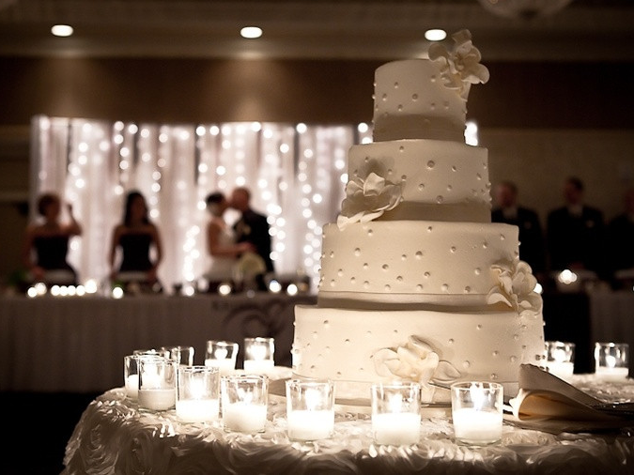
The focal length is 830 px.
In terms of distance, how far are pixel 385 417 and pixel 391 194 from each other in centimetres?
86

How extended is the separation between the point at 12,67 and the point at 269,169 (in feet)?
10.4

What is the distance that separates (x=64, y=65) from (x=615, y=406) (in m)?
8.58

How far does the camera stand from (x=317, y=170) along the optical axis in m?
9.74

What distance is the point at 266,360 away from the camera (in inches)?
125

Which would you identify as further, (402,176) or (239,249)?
(239,249)

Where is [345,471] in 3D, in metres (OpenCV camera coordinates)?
(0.06, 0.52, 1.85)

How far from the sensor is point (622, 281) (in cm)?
734

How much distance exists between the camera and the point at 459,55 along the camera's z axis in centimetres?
276

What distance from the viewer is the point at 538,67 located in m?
9.89

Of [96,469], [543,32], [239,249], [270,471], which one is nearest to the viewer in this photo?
[270,471]

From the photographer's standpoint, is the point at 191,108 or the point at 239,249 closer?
the point at 239,249

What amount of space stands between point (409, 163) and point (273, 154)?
7.14 metres

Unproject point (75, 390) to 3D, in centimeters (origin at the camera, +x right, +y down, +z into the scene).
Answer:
(-188, 119, 646)

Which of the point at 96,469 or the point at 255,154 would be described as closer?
the point at 96,469

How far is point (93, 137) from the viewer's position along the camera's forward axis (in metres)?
9.56

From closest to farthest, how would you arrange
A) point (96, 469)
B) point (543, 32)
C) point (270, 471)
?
point (270, 471) < point (96, 469) < point (543, 32)

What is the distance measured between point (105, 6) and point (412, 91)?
689 cm

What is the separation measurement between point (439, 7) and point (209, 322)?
4.48m

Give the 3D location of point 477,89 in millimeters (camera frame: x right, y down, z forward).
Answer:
(1903, -1753, 9889)

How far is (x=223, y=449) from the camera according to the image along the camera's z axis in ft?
6.40

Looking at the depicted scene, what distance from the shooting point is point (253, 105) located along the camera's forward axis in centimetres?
972

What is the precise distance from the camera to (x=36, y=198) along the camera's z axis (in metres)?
9.38
